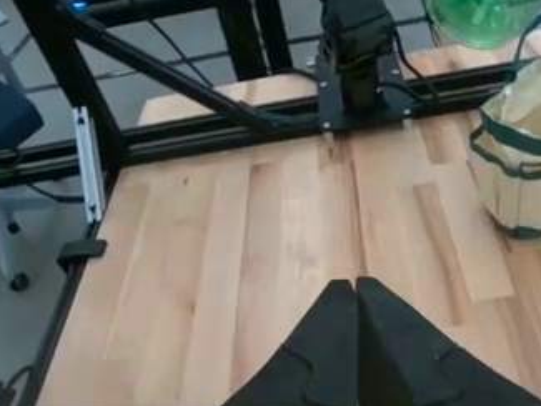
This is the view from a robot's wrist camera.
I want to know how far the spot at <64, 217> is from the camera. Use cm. 213.8 cm
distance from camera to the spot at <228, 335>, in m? 0.538 m
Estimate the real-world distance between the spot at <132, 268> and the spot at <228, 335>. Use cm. 16.9 cm
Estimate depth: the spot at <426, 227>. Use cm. 57.9 cm
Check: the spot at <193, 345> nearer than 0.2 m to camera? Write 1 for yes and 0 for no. 0
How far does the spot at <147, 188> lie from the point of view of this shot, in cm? 75.2 cm
